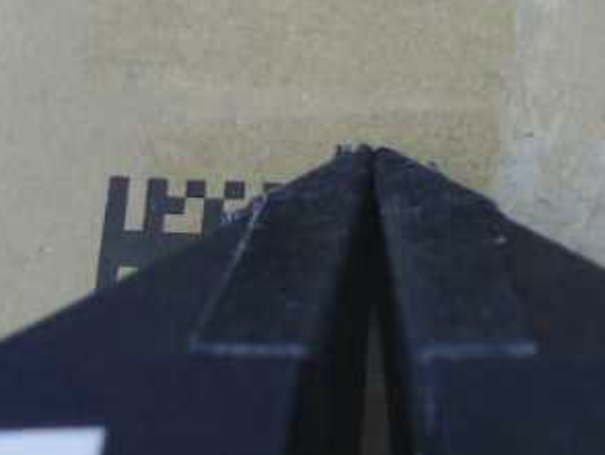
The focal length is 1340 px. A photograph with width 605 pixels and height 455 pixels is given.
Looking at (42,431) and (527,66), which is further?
(527,66)

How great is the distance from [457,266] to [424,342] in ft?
0.06

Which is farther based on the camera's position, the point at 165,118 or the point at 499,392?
the point at 165,118

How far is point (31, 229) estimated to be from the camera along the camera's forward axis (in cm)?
17.2

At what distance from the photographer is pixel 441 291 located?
113 millimetres

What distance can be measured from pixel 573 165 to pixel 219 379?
0.304 ft

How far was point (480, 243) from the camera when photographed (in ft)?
0.40

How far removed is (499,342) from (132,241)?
0.08 metres

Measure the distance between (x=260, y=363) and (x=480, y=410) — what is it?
0.02 meters

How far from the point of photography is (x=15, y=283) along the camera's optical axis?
0.554 ft

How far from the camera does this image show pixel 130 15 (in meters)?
0.19

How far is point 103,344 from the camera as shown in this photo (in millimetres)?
101

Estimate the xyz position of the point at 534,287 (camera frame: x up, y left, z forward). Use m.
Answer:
(-0.005, -0.019, 0.110)

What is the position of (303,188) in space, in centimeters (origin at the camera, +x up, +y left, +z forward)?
(0.4, 0.0, 14.2)

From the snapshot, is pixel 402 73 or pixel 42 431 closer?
pixel 42 431

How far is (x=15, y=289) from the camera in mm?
168

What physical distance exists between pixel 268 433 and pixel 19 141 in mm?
97

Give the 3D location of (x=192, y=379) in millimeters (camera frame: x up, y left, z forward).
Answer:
(-11, 8, 95)

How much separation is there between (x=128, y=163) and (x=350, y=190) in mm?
43

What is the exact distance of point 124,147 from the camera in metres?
0.18

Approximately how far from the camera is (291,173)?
175mm
